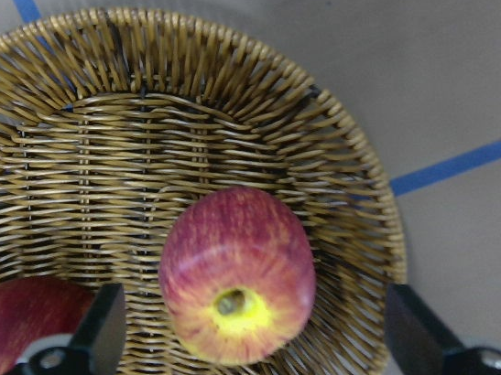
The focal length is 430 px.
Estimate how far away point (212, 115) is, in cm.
21.9
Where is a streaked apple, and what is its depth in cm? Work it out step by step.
Pixel: (237, 275)
Endpoints: (211, 193), (264, 357)
Span in the image = √((264 - 211)² + (357 - 193)²) = 172 px
Actual span ≈ 7.3 cm
Distance from the camera = focal length × actual span / span in the image = 430 × 7.3 / 172 = 18.2 cm
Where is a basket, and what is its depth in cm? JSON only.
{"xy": [72, 135], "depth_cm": 22.6}
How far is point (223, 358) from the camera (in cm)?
18.0
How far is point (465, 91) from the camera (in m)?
0.218
